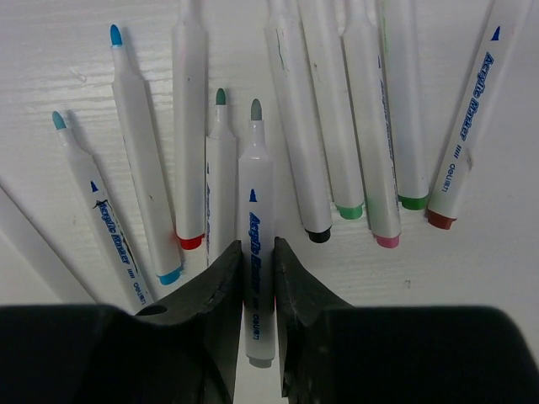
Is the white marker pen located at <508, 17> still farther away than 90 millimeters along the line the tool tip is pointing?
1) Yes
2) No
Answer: 2)
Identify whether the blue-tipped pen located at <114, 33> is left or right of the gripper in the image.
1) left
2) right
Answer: 1)
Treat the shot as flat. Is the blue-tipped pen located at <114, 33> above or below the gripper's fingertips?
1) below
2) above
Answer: 2)
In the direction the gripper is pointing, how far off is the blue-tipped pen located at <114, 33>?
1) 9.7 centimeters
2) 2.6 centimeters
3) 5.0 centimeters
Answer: 3)
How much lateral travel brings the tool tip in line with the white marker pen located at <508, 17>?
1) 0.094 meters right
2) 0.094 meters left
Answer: 1)
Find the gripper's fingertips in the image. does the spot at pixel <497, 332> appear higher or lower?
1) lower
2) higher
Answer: 1)
